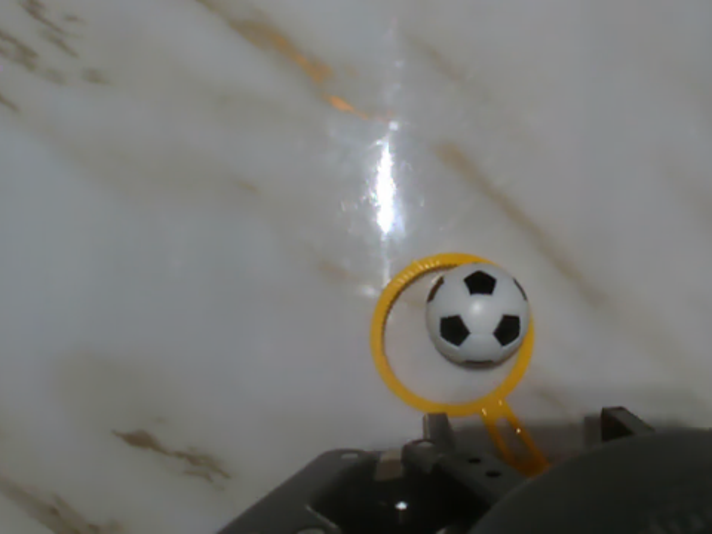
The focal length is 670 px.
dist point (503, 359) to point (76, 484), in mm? They're about 162 mm apart.
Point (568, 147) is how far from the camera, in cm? 24.4 cm from the camera.
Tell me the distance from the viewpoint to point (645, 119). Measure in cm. 24.2 cm or so.
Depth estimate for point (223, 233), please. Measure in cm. 25.5 cm from the camera.
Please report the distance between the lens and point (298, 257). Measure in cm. Looks like 25.1 cm.
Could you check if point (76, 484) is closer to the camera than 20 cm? No.
